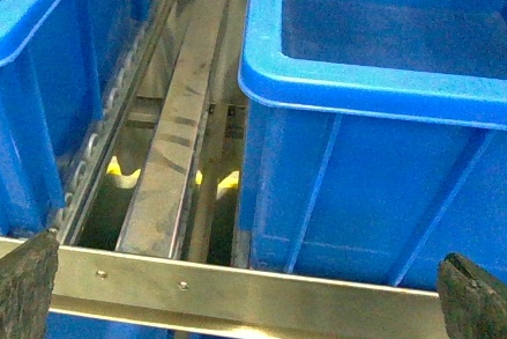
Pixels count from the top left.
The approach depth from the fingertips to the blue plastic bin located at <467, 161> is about 10 cm.
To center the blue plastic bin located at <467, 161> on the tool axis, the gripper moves 11 cm to the right and 4 cm down.
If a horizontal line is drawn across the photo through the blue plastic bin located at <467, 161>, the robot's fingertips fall below it.
